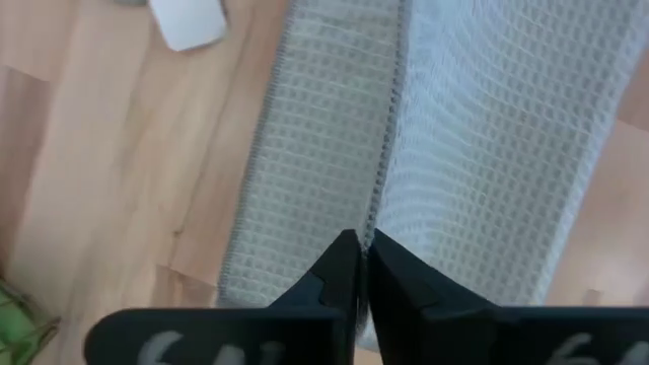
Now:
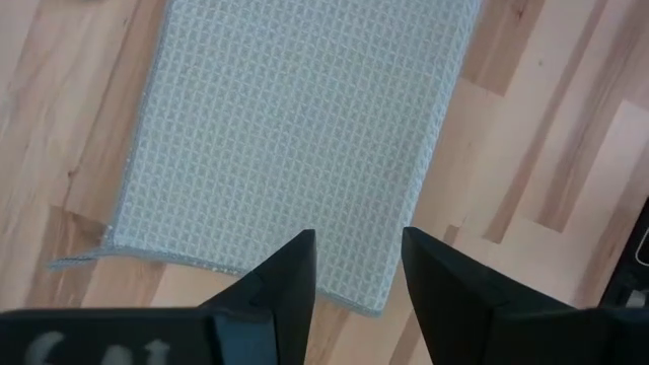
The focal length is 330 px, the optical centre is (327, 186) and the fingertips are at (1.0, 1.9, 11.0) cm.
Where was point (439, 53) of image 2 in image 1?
[585, 103]
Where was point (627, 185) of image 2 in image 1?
out of view
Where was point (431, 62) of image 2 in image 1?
[575, 112]
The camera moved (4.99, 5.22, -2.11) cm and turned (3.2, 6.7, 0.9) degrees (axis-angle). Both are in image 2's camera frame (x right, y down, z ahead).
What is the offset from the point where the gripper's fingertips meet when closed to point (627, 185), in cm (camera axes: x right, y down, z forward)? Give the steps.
Match in image 1: out of view, so can't triangulate
Estimated depth ≈ 25.0 cm
Right of the camera ≈ 23.0 cm
Down from the camera ≈ -0.1 cm
Offset = (right, down, depth) - fingertips = (23.0, -0.1, 25.0) - (1.0, 1.9, 11.0) = (22.0, -2.0, 14.0) cm
Between the fingers? no
